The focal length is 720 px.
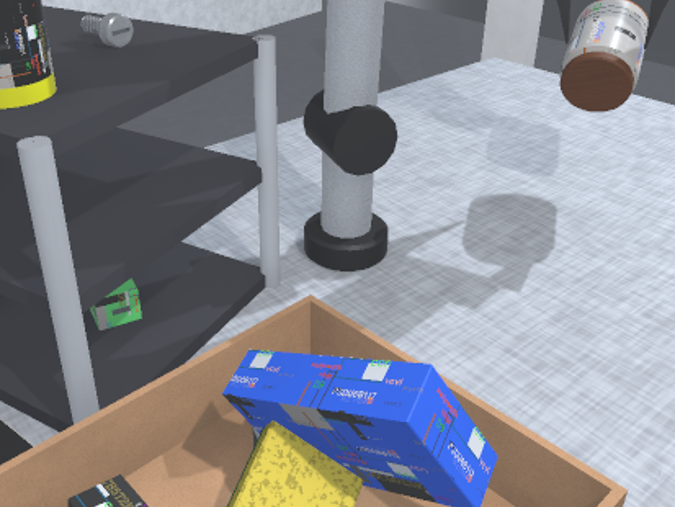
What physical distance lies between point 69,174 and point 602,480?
0.545m

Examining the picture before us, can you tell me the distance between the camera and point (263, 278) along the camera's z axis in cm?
80.9

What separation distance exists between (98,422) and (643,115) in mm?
1092

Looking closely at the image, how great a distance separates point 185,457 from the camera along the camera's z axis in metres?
0.604

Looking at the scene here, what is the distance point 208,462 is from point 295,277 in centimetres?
28.2

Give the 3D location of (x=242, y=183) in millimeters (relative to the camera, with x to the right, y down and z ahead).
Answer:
(-95, -69, 713)

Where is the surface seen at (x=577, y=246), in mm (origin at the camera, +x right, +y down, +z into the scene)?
(290, -10, 912)

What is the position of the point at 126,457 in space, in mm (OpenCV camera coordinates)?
(-168, 161, 575)

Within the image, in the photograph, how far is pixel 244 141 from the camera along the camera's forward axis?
116.6 cm

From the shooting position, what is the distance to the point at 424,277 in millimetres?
845

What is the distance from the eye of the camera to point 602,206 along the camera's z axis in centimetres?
99.9

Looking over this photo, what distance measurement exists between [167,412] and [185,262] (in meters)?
0.268

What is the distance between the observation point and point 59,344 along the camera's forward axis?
53.7 centimetres

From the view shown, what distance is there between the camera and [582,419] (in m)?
0.664

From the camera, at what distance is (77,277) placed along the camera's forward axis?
562 mm

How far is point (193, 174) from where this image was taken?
72.3 cm
